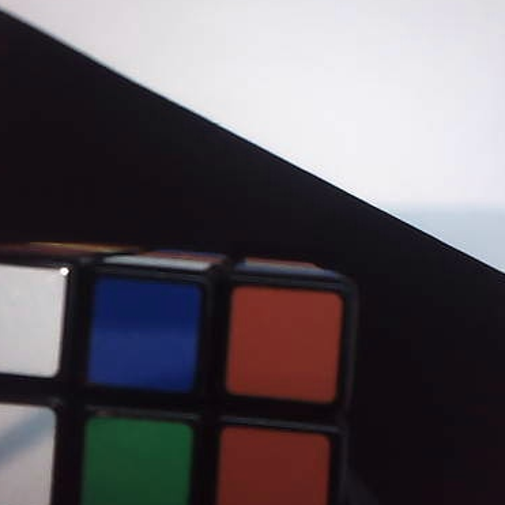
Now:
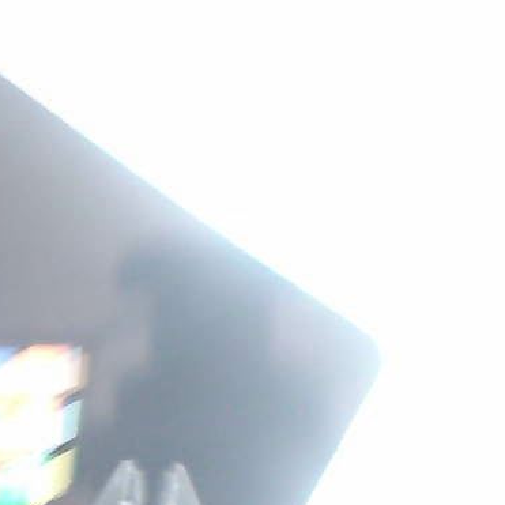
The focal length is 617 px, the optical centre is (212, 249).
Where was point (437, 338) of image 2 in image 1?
out of view
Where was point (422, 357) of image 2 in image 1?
out of view
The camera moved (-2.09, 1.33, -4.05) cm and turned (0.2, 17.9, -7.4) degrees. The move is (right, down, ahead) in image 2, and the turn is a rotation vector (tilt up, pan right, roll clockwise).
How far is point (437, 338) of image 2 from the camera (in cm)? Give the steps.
Same point in image 1: out of view, so can't triangulate
Depth by eye ≈ 31.7 cm
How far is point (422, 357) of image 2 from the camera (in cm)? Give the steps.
Same point in image 1: out of view, so can't triangulate
Depth by eye ≈ 31.5 cm
